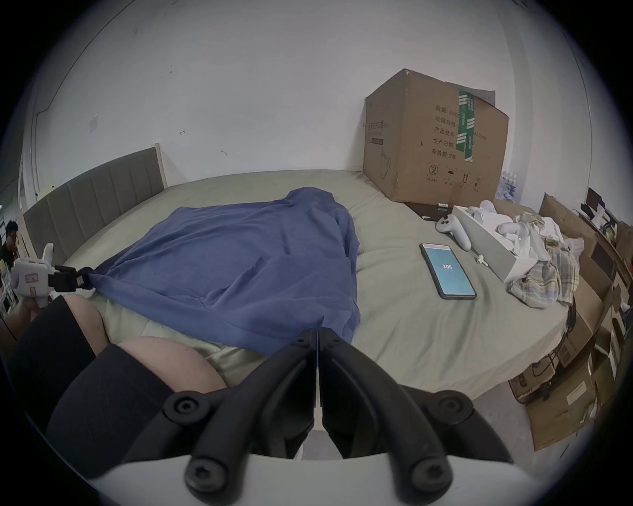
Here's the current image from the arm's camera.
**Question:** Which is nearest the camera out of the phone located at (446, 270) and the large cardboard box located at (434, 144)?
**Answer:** The phone.

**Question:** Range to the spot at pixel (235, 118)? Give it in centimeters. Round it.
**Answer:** 93 centimeters.

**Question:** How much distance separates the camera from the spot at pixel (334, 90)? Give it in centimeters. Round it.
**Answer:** 85 centimeters.

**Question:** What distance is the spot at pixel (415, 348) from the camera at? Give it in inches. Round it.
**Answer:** 8 inches.

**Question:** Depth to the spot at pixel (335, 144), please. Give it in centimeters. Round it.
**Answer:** 105 centimeters.

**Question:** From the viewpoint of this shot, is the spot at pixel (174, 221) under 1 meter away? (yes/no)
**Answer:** Yes.

